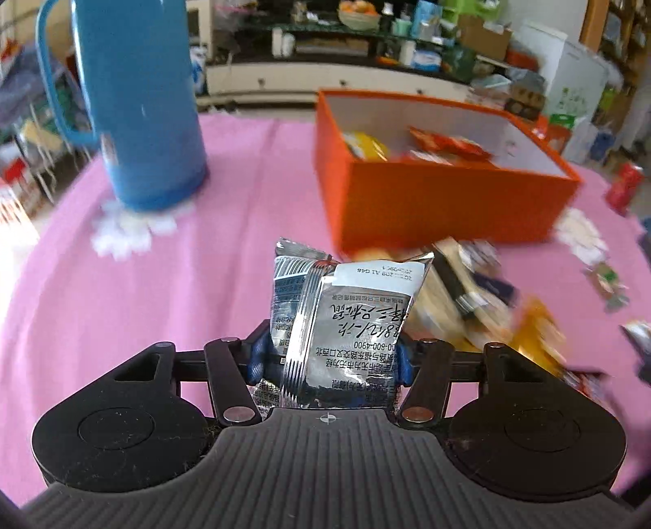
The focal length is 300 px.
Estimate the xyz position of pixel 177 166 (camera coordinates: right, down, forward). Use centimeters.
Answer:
(-16.7, -9.7, 28.6)

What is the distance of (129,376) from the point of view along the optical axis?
0.07 m

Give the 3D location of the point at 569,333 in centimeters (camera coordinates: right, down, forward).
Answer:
(24.8, 8.1, 23.7)

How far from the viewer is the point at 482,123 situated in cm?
36.4

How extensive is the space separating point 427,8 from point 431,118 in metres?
1.38

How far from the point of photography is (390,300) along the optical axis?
0.11 meters

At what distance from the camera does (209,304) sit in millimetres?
234

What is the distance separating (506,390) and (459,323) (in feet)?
0.51

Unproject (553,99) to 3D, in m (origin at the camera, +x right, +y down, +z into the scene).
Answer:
(1.377, -0.974, 1.315)

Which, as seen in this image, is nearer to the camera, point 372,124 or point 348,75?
point 372,124

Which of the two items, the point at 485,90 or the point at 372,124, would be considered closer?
the point at 372,124

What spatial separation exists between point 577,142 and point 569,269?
195.1cm

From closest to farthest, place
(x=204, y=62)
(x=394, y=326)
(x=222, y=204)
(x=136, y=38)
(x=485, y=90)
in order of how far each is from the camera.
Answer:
(x=394, y=326) → (x=136, y=38) → (x=222, y=204) → (x=204, y=62) → (x=485, y=90)

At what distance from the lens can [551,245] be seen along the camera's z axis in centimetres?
32.5

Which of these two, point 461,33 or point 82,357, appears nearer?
point 82,357

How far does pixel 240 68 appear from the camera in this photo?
1225 mm

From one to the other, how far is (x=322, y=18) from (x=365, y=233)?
1.54m

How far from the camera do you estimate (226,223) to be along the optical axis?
299mm

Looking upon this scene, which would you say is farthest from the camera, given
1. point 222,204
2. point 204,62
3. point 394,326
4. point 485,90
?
point 485,90

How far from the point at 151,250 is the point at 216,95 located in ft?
4.54

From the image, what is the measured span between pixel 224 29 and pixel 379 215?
5.193 feet

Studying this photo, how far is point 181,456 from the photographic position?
44 millimetres

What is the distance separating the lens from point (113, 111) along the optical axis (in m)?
0.21
